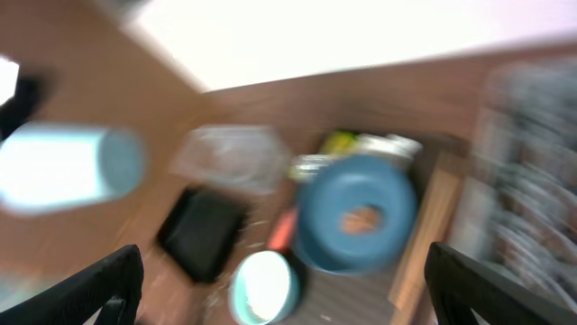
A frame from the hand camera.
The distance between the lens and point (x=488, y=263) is 35.0 centimeters.
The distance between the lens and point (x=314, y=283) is 48.6 centimeters.
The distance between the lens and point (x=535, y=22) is 44.3 centimeters.
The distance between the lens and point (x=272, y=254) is 50.7 centimeters.
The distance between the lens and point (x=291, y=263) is 53.1 centimeters.
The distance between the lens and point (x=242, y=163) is 77.7 centimeters.
